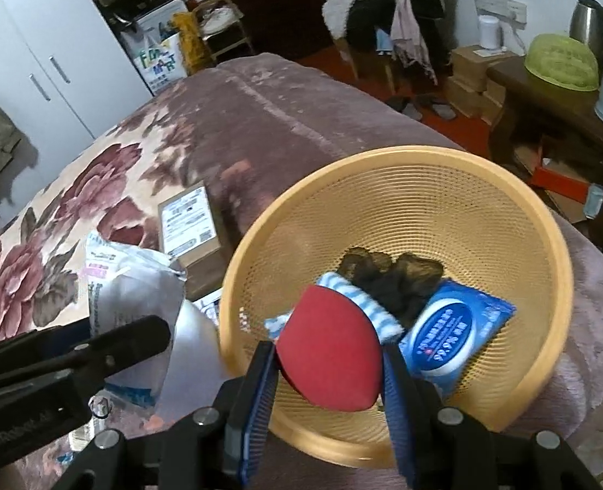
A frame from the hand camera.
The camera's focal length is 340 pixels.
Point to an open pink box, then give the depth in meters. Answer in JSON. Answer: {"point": null, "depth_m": null}
If I'm looking through this camera, how far away is the red sponge (meters)? Answer in JSON. Answer: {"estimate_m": 0.11}
Camera distance of the orange basket @ (520, 199) (meters)? Answer in JSON. Answer: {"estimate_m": 0.23}
